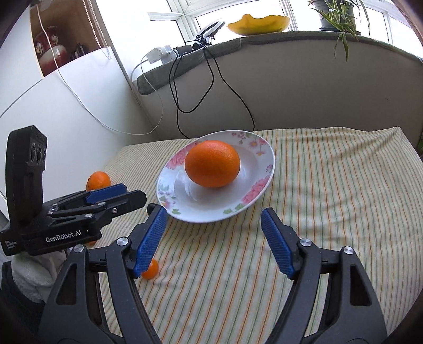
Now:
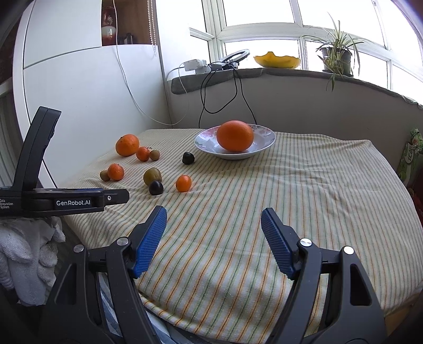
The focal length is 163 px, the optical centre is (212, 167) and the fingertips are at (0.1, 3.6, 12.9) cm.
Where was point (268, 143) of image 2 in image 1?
[264, 173]
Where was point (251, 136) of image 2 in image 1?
[235, 162]
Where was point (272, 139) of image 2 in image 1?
[269, 165]
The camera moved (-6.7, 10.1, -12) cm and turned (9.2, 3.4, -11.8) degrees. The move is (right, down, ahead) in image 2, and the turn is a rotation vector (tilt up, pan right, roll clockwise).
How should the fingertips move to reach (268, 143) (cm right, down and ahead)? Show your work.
Match in image 1: (264, 173)
Lens distortion: small
Without the rotation = (264, 173) rotated by (-9.2, -3.4, 11.8) degrees = (250, 209)
Shift in y = 209 - 143 = 66 px
Pixels from centre = 209 - 167 = 42 px
Depth = (focal length × move down - pixels from centre × move ahead) / shift = (163 × 10.1 - 42 × (-12)) / 66 = (1646.3 - (-504)) / 66 = 2150.3 / 66 = 32.6 cm
Right of the camera ≈ 11.8 cm
Down from the camera ≈ -5.1 cm
From the fingertips = (right, down, depth) - fingertips = (11.8, -5.1, 32.6) - (0.1, 3.6, 12.9) = (11.7, -8.7, 19.7) cm
If I closed now, would that point be between the fingertips? no
